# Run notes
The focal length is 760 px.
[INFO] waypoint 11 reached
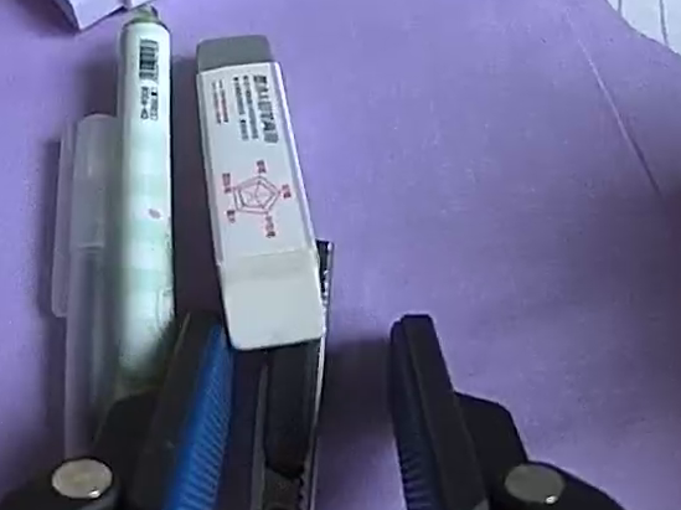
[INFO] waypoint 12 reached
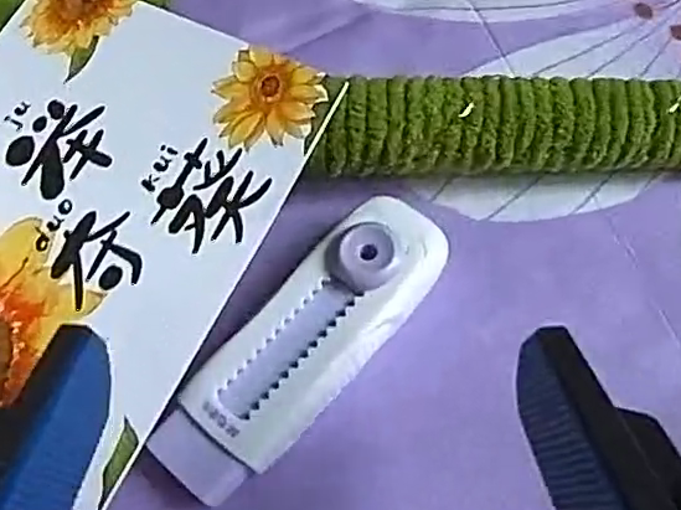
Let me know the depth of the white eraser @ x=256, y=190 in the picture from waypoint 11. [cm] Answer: 12.7 centimeters
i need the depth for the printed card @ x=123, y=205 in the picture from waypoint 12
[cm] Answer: 16.1 centimeters
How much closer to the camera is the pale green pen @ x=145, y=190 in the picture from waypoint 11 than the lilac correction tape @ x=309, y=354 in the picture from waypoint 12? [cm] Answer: 2.5 centimeters
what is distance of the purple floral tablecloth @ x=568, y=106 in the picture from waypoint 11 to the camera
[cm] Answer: 15.6 centimeters
